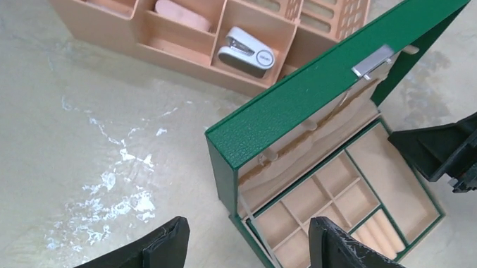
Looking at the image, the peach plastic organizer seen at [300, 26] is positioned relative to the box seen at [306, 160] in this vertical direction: up.
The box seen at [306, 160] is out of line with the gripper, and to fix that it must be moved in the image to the left.
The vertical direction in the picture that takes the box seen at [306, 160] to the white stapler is up.
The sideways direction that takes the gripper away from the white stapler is right.
